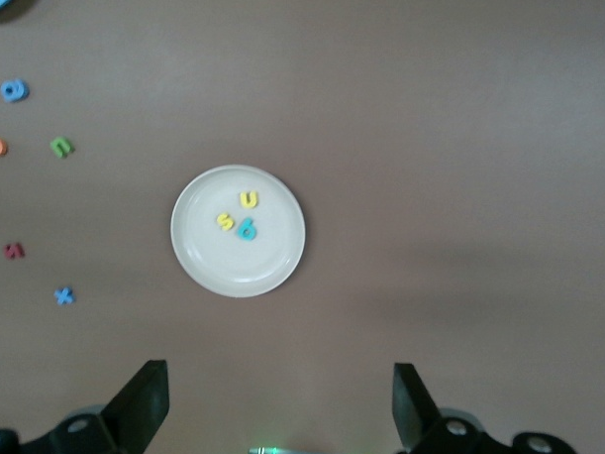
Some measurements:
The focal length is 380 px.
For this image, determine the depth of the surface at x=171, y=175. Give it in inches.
22.7 inches
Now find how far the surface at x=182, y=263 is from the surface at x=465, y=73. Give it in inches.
19.3 inches
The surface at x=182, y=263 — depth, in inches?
22.9 inches
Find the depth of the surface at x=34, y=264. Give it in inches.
24.3 inches
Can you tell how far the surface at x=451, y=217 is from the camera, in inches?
22.6 inches
